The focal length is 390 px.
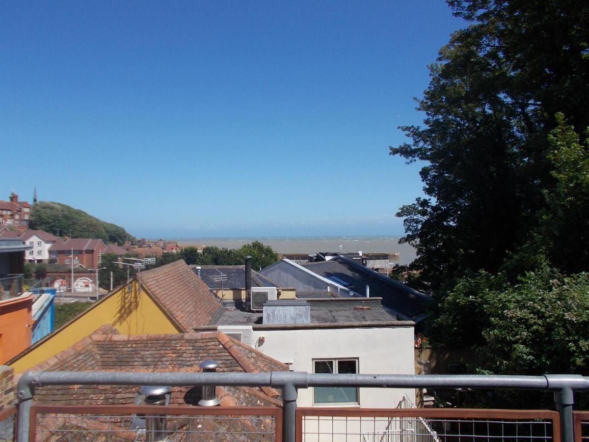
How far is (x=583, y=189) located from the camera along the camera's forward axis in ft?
29.3

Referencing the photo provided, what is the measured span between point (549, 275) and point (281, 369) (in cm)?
722

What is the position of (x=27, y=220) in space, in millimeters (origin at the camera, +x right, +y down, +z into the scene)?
(-48459, -45, 70812)

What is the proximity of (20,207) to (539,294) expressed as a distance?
3459 inches

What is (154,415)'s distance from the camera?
8.68 ft

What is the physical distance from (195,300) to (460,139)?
44.0 ft

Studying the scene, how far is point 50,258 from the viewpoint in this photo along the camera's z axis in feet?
176

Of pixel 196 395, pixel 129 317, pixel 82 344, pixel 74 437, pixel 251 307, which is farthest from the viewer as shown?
pixel 251 307

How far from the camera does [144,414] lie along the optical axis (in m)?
2.52

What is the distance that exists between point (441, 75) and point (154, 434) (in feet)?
63.7

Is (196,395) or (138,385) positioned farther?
(196,395)

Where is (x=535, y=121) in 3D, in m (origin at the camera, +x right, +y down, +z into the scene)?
(10.06, -4.16, 16.25)

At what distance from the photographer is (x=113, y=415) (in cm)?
261

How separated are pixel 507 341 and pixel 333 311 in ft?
18.7

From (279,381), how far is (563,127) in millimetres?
11941

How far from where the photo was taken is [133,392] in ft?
18.0

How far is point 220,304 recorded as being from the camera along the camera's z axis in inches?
554

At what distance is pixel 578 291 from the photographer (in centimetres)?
807

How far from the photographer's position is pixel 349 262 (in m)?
26.6

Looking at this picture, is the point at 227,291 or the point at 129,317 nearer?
the point at 129,317

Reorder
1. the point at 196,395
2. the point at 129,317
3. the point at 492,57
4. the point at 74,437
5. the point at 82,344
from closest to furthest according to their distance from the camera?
the point at 74,437 → the point at 196,395 → the point at 82,344 → the point at 129,317 → the point at 492,57

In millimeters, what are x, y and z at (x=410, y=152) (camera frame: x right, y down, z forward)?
(5972, -3512, 20141)
